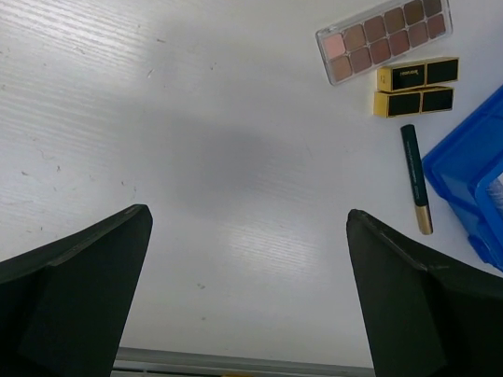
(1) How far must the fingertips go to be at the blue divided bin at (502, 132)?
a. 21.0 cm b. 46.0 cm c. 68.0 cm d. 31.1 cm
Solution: d
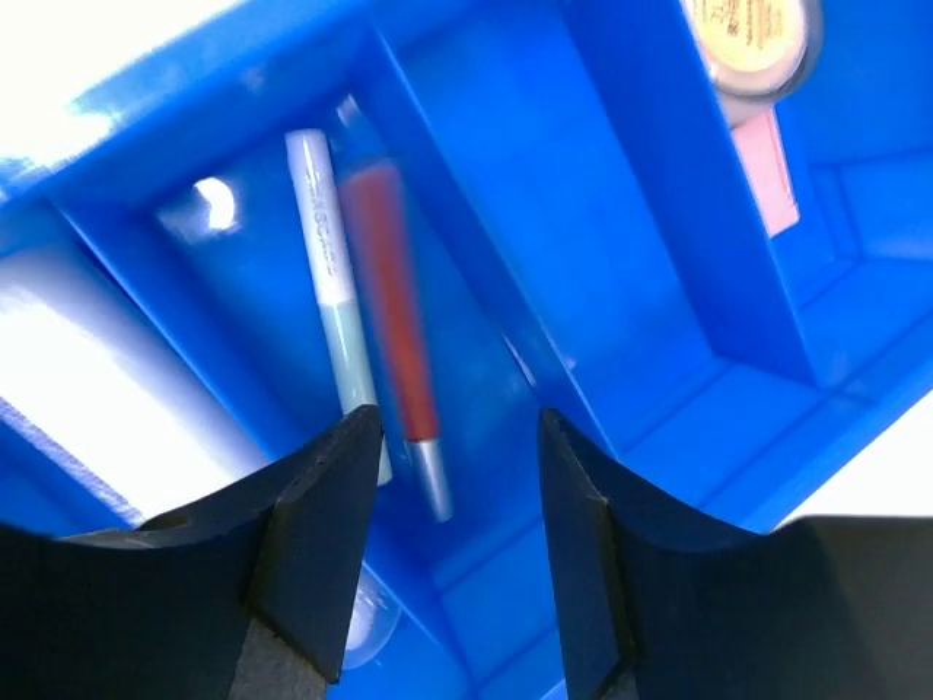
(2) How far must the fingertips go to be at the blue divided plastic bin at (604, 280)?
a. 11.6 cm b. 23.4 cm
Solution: a
